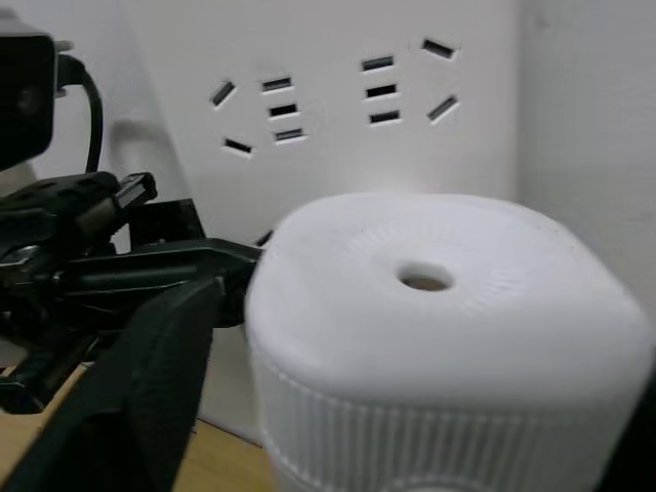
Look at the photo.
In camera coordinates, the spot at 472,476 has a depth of 6.8cm.
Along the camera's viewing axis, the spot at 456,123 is 10.5cm out.
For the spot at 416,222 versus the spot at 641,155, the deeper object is the spot at 641,155.
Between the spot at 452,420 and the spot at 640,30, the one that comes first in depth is the spot at 452,420.
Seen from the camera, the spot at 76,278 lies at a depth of 11.9cm.
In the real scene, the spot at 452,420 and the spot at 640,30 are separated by 13.0cm, point to point.
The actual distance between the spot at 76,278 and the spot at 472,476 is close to 11.7cm.
